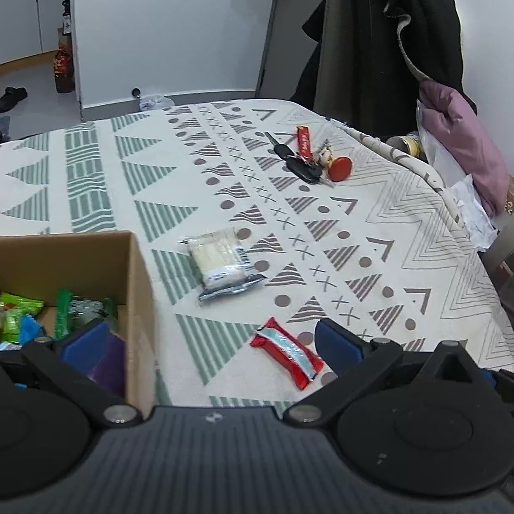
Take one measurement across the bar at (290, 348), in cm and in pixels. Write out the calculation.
True span ~ 2.8 cm
Endpoints: (277, 363), (298, 340)
Span in pixels = sqrt((298 - 277)**2 + (363 - 340)**2) = 31 px
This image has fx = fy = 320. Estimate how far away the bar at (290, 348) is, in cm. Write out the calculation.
Depth = focal length * true span / span in pixels = 320 * 2.8 / 31 = 28.9 cm
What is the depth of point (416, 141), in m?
0.536
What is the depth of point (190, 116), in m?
0.538
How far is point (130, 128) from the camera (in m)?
0.503
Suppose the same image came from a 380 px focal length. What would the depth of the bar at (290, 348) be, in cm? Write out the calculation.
Depth = focal length * true span / span in pixels = 380 * 2.8 / 31 = 34.3 cm
